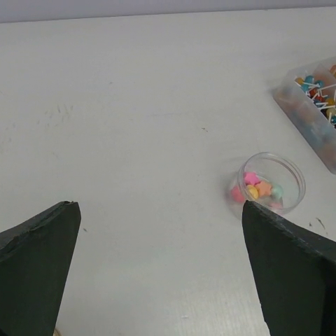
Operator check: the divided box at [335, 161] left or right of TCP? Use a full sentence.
Aligning the TCP with the divided box at [335, 161] requires a shift to the right.
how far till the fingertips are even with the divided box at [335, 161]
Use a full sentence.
In the gripper's forward direction, the gap from the tips to the divided box at [335, 161] measures 21.4 cm.
